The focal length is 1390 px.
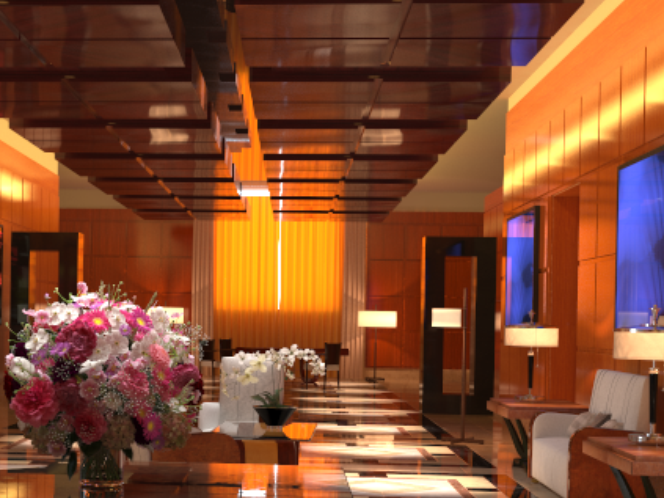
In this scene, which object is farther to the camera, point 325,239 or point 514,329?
point 325,239

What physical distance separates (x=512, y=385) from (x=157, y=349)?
43.6 ft

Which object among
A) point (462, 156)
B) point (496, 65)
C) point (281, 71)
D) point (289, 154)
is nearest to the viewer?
point (496, 65)

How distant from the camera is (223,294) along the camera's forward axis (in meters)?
31.3

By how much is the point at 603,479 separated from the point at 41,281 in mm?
15174

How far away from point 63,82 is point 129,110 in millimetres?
1550

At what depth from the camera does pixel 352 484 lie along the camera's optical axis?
10984mm

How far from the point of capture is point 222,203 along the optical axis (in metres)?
24.1

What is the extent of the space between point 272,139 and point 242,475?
1091cm

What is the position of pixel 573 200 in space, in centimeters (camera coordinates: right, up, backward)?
(250, 50, -1514)

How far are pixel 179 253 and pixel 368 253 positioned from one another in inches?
166

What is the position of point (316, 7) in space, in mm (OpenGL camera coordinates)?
(-112, 1534, -9026)

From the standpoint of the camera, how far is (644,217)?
35.7 ft

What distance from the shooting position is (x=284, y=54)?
10.6 meters

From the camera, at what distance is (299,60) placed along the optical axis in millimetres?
10854

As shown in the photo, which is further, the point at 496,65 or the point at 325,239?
the point at 325,239

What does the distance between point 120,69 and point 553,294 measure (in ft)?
18.5

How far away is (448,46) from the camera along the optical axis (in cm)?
1034

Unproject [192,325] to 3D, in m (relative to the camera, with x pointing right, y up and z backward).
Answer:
(-3.13, -1.72, -31.14)

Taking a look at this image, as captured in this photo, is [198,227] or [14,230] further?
[198,227]

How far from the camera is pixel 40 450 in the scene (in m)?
4.24

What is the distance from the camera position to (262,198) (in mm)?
31457

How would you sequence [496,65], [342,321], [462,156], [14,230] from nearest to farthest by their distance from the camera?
1. [496,65]
2. [14,230]
3. [462,156]
4. [342,321]
